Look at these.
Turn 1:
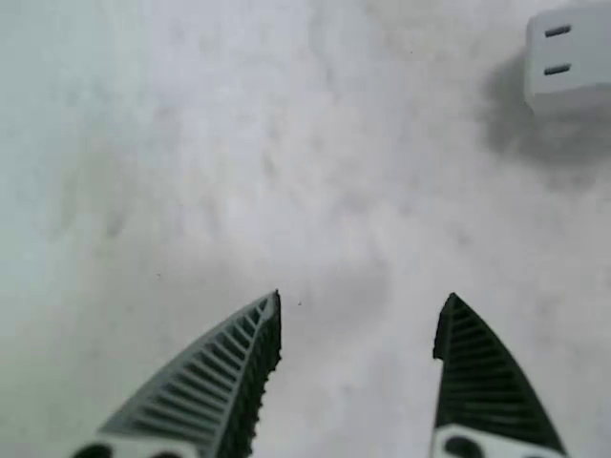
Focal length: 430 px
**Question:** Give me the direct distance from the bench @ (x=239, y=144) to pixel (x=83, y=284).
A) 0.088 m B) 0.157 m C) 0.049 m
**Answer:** A

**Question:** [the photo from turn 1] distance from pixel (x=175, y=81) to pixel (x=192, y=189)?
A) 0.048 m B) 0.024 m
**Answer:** A

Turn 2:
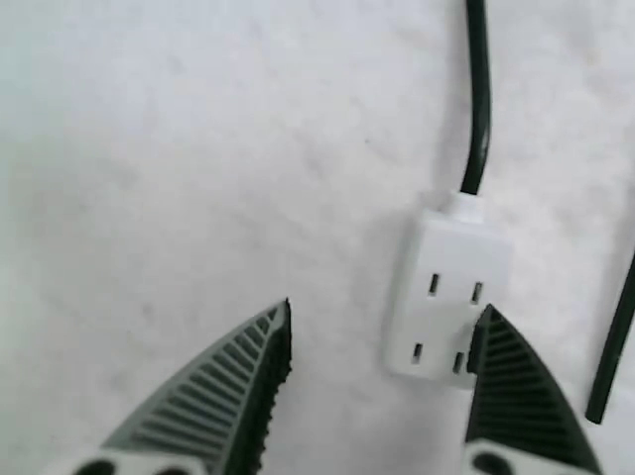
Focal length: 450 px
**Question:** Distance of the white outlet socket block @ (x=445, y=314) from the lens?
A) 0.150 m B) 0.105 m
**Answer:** A

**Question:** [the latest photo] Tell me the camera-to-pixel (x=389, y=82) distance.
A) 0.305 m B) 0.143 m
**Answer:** B

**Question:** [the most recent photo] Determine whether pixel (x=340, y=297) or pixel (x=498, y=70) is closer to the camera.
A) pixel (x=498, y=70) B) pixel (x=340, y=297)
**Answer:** A

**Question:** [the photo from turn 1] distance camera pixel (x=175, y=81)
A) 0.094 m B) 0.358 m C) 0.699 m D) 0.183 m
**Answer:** D

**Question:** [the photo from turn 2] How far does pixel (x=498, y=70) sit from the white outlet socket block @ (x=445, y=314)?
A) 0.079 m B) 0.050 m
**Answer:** A

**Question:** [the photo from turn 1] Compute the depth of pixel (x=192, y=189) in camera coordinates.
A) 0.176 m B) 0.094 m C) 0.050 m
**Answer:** A

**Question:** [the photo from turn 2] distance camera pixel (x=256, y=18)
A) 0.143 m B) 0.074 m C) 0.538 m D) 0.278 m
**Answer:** A

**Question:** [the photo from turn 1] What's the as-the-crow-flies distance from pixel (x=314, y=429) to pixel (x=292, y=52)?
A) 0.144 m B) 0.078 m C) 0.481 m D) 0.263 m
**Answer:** A

